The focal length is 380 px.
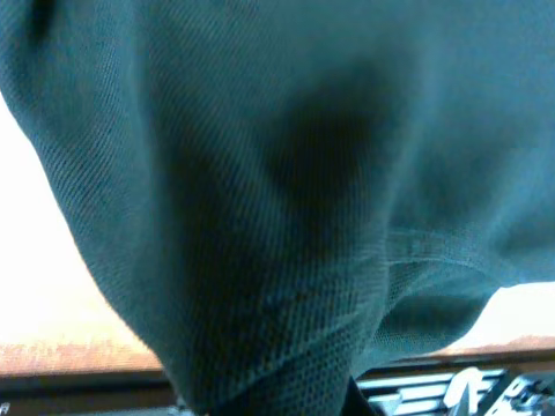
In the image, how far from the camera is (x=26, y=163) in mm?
146

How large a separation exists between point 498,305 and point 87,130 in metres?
0.331

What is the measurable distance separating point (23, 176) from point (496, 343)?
1.272 ft

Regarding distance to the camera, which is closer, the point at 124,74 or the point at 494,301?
the point at 124,74

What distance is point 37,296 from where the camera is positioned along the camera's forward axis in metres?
0.174

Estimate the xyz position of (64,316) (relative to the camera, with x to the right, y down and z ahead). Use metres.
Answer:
(-0.101, 0.051, 0.183)

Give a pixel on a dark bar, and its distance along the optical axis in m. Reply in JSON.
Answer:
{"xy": [66, 396], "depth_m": 0.185}

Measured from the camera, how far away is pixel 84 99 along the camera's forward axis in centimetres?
13.4

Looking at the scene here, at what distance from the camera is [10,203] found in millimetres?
152

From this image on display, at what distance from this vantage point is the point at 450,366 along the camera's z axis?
0.309m

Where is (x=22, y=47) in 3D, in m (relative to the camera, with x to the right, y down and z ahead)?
(-0.084, -0.053, 0.127)

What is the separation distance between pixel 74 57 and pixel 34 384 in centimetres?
15.7

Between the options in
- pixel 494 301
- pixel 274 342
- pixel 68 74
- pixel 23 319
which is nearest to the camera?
pixel 274 342

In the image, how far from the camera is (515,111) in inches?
8.27

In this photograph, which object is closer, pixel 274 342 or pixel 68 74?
pixel 274 342

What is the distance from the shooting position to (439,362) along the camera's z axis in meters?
0.310

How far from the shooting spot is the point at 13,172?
0.482 feet
